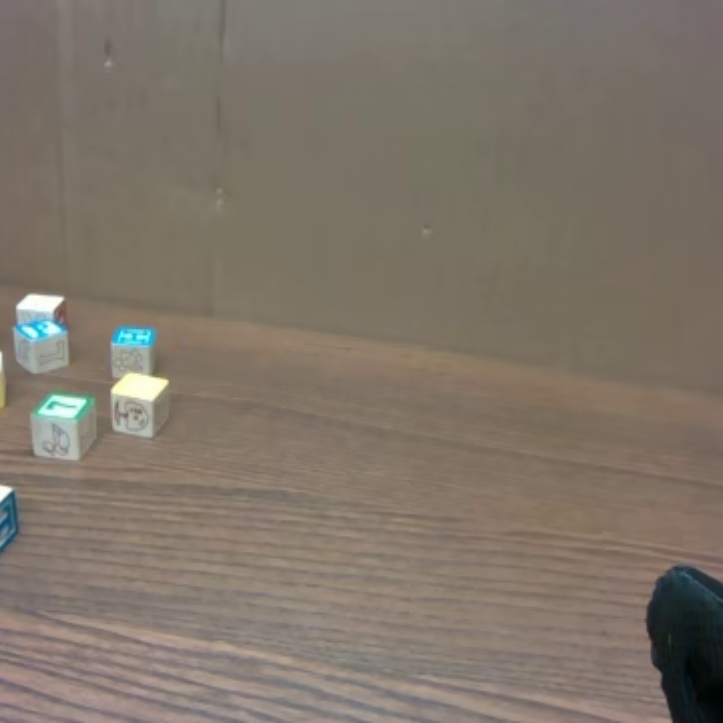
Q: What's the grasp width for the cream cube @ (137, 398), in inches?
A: 1.5 in, roughly.
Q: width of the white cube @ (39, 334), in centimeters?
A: Somewhere near 3.8 cm.
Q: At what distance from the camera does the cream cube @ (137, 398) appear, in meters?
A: The camera is 0.435 m from the cream cube @ (137, 398).
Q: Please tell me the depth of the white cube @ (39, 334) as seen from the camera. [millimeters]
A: The white cube @ (39, 334) sits about 497 mm away.
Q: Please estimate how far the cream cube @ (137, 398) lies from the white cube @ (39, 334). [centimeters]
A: Roughly 12.3 cm in a straight line.
